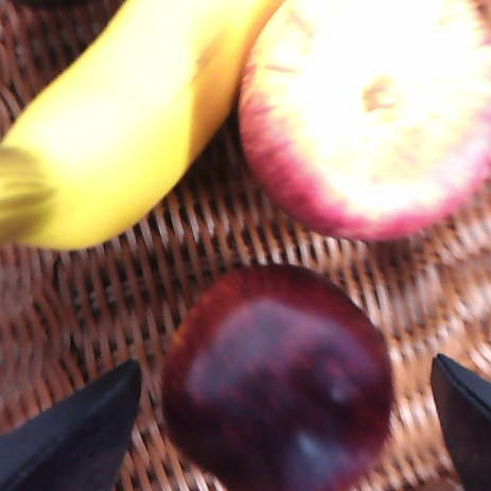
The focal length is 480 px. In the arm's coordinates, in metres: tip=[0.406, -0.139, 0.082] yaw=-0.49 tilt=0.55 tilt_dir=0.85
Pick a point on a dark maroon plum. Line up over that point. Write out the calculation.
Dark maroon plum: at (278, 389)
Spot straight below the gripper: (291, 370)
Error right in the image ≈ -0.005 m
Error up in the image ≈ -0.003 m
Image right, in the arm's axes = (cos(yaw), sin(yaw)) = (cos(-0.49), sin(-0.49)) = (0.882, -0.471)
Image up, in the arm's axes = (-sin(yaw), cos(yaw)) = (0.471, 0.882)
Move = error right × image right + error up × image up = -0.005 × (0.882, -0.471) + (-0.003) × (0.471, 0.882) = (-0.006, 0.000) m
New position = tip + move = (0.406, -0.139) + (-0.006, 0.000) = (0.400, -0.139) m
Distance to move = √((-0.006)² + 0.000²) = 0.006 m
Lined up to begin with (within 0.02 m)? 0.006 < 0.02, so yes
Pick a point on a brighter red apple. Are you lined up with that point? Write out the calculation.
Brighter red apple: at (375, 101)
Spot straight below the gripper: (291, 370)
Error right in the image ≈ 0.017 m
Error up in the image ≈ 0.062 m
Image right, in the arm's axes = (cos(yaw), sin(yaw)) = (cos(-0.49), sin(-0.49)) = (0.882, -0.471)
Image up, in the arm's axes = (-sin(yaw), cos(yaw)) = (0.471, 0.882)
Move = error right × image right + error up × image up = 0.017 × (0.882, -0.471) + 0.062 × (0.471, 0.882) = (0.044, 0.047) m
New position = tip + move = (0.406, -0.139) + (0.044, 0.047) = (0.450, -0.092) m
Distance to move = √(0.044² + 0.047²) = 0.064 m
Lined up (within 0.02 m)? 0.064 ≥ 0.02, so no
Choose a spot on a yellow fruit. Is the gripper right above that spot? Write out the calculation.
Yellow fruit: at (111, 135)
Spot straight below the gripper: (291, 370)
Error right in the image ≈ -0.043 m
Error up in the image ≈ 0.052 m
Image right, in the arm's axes = (cos(yaw), sin(yaw)) = (cos(-0.49), sin(-0.49)) = (0.882, -0.471)
Image up, in the arm's axes = (-sin(yaw), cos(yaw)) = (0.471, 0.882)
Move = error right × image right + error up × image up = -0.043 × (0.882, -0.471) + 0.052 × (0.471, 0.882) = (-0.013, 0.066) m
New position = tip + move = (0.406, -0.139) + (-0.013, 0.066) = (0.393, -0.073) m
Distance to move = √((-0.013)² + 0.066²) = 0.067 m
Lined up (within 0.02 m)? 0.067 ≥ 0.02, so no
